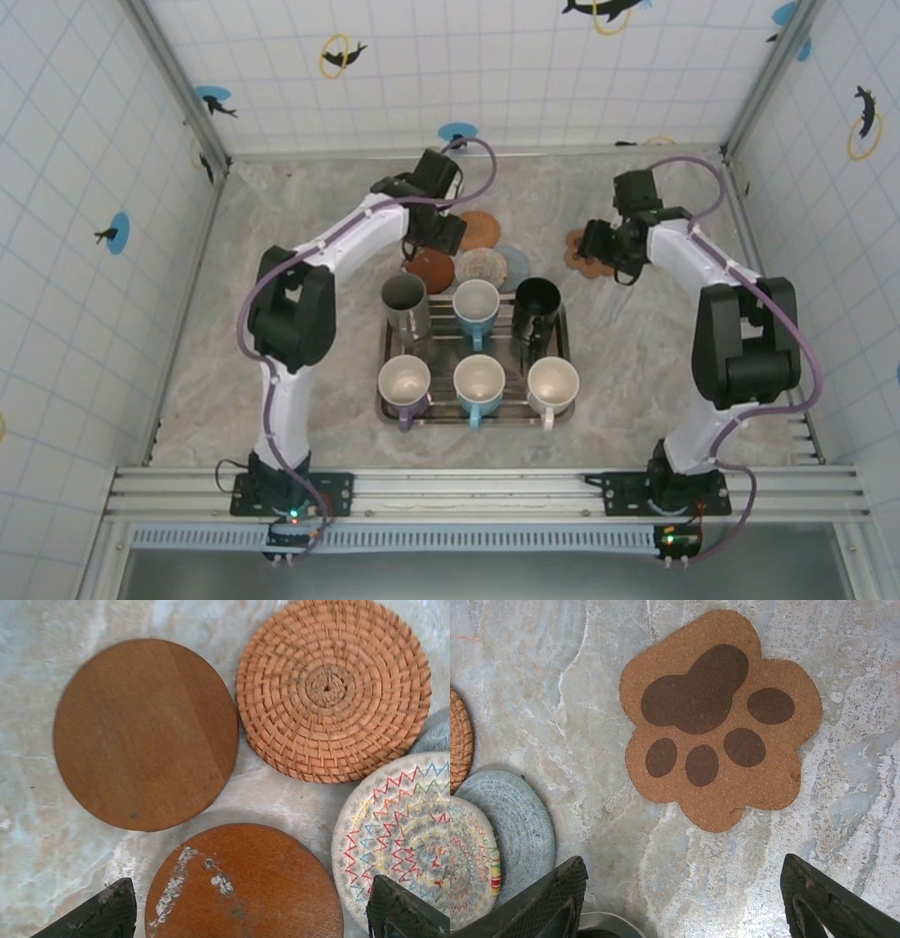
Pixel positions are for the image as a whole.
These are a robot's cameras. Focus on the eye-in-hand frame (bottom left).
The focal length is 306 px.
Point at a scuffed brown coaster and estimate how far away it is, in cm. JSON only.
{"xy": [264, 869], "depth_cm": 16.6}
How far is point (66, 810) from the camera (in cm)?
18.8
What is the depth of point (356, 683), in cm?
16.8
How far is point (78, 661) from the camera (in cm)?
18.8
